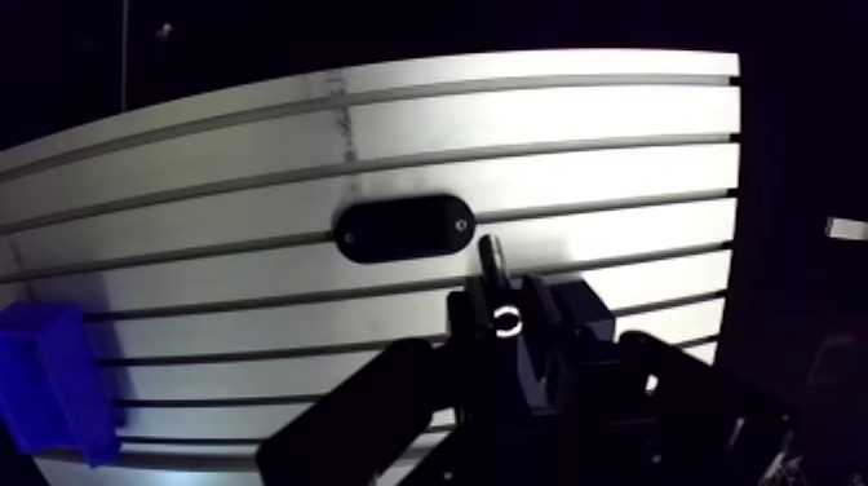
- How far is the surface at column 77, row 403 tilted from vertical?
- 4 degrees
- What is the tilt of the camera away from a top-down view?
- 20 degrees
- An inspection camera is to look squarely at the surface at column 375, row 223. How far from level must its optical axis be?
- 84 degrees
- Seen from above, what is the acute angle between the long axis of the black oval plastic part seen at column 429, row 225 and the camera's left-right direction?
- 5 degrees
